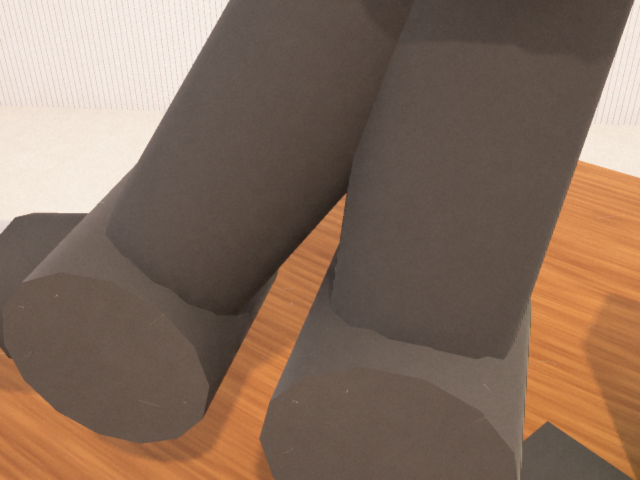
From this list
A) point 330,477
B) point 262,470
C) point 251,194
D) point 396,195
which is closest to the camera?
point 396,195

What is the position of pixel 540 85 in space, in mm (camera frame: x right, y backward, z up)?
(63, -219, 44)

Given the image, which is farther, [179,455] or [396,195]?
[179,455]

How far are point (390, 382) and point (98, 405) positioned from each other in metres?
0.16

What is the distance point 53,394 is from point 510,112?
0.26 meters

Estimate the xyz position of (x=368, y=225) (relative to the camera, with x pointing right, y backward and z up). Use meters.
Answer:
(0.017, -0.266, 0.005)

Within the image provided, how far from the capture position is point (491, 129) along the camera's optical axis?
22.6 centimetres

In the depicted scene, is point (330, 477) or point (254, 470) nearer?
point (330, 477)

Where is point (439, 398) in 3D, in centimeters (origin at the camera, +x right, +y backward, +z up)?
(4.2, -26.9, -5.6)

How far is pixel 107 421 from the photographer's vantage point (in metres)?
0.37

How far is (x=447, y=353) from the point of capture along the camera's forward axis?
0.920 feet

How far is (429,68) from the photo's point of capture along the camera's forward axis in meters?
0.22

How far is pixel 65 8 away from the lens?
8.625 ft

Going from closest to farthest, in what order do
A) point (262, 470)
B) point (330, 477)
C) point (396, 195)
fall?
point (396, 195) < point (330, 477) < point (262, 470)

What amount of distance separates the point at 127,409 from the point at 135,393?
0.01m

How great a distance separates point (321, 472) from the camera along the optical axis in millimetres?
309

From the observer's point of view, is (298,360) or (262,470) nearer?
(298,360)

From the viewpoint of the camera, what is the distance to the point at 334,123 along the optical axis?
9.95 inches

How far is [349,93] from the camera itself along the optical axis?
243mm

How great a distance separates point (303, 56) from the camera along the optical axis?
9.39 inches

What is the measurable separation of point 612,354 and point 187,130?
0.42 m

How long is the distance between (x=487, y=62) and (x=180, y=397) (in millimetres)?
208

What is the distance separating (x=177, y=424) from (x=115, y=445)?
177 mm
